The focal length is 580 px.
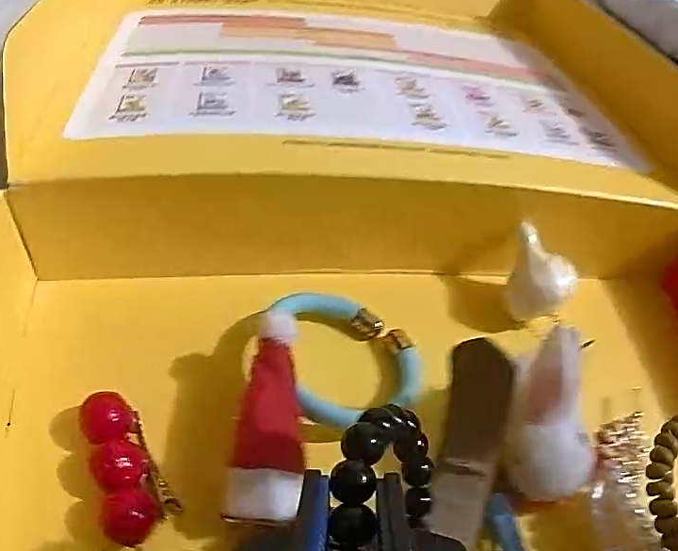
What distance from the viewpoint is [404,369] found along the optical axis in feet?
0.710

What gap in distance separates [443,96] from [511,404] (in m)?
0.173

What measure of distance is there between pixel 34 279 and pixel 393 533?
20.0 cm

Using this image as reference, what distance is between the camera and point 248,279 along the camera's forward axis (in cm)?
24.8

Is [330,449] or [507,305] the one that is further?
[507,305]

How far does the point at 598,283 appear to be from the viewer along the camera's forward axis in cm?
27.8

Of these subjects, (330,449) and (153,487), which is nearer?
(153,487)

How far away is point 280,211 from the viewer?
0.745ft

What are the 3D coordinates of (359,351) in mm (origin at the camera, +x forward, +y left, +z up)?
(230, -8, -30)

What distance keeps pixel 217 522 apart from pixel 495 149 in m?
0.193

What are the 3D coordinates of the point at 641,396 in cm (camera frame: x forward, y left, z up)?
(23.5, -13.8, -5.2)

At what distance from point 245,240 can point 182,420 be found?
0.252 feet

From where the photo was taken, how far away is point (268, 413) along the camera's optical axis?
176 millimetres

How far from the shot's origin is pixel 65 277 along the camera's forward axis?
233 mm

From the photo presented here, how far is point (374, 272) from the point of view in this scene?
0.844 ft

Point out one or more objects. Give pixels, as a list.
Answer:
- black bead bracelet (389, 422)

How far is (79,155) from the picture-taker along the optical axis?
209 mm

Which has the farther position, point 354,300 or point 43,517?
point 354,300
